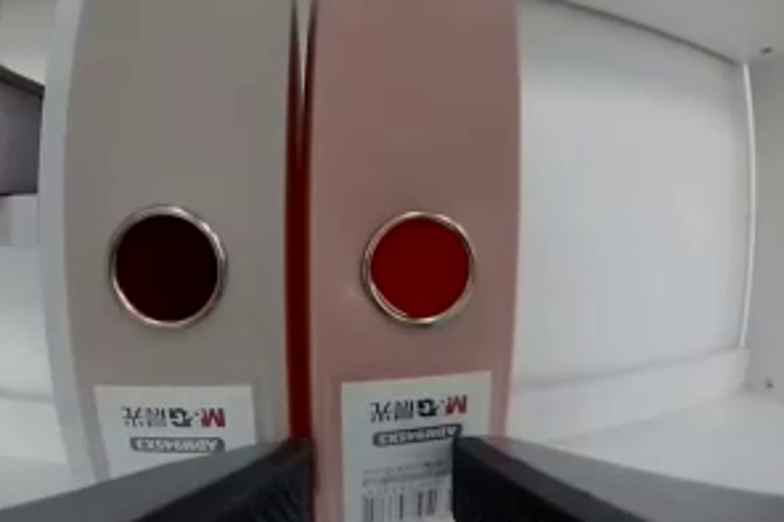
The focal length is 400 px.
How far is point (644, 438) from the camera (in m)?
0.382
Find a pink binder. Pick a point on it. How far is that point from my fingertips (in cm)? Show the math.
Where the fingertips would meet: at (410, 429), depth ≈ 11.0 cm
Pink binder: at (417, 54), depth ≈ 10.7 cm
Forward = object depth - fingertip depth = 10.7 - 11.0 = -0.3 cm
Right of the fingertips ≈ 0.2 cm
Down from the fingertips ≈ -10.8 cm
Straight-line distance = sqrt(forward^2 + right^2 + down^2) = sqrt((-0.3)^2 + 0.2^2 + (-10.8)^2) = 10.8 cm
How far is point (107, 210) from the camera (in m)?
0.086
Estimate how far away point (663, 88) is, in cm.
42.3
